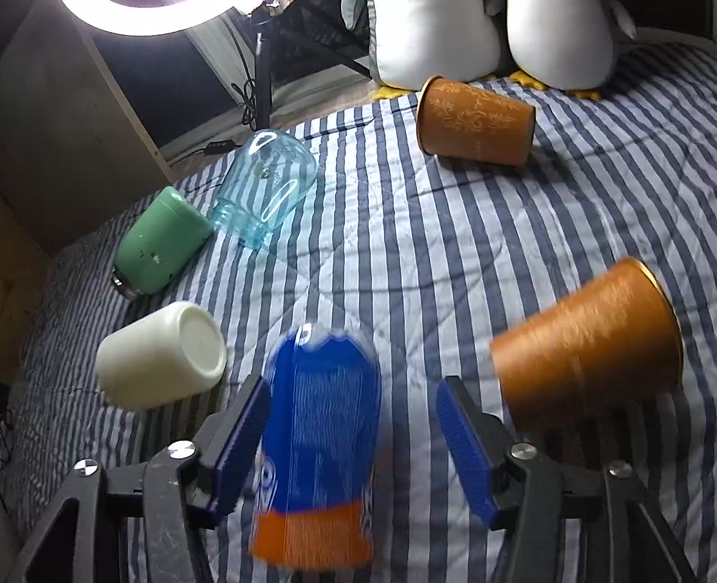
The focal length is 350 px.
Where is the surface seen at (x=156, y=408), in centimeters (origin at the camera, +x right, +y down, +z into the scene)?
(-18.7, 11.0, 27.3)

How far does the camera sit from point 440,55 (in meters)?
0.319

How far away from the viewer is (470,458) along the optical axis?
81mm

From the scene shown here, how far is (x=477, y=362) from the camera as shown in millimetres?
197

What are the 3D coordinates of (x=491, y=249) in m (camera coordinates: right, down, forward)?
(0.092, -0.029, 0.229)

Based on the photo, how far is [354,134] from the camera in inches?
14.22

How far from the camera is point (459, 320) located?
0.215 m

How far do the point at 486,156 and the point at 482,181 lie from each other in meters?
0.022

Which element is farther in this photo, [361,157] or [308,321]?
[361,157]

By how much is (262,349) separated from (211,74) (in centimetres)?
49.0

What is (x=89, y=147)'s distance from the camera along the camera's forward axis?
0.429 metres

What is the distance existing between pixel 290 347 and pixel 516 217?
18.1 centimetres

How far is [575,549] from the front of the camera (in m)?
0.119

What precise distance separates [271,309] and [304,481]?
162 mm

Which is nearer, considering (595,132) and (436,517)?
(436,517)

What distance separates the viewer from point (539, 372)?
0.132 meters

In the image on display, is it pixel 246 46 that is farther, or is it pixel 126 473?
pixel 246 46

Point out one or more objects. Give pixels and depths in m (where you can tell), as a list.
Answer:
- orange cup [587,339]: 0.124 m
- striped bed [463,250]: 0.237 m
- blue bottle [319,435]: 0.152 m
- green flask [162,242]: 0.318 m
- clear jar [264,192]
- cream cup [165,355]: 0.216 m
